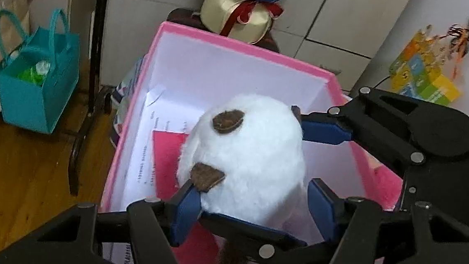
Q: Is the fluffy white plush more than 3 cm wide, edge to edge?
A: Yes.
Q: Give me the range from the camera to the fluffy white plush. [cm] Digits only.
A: 15.2
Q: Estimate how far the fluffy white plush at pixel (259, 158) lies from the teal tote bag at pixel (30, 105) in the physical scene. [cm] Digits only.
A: 81.6
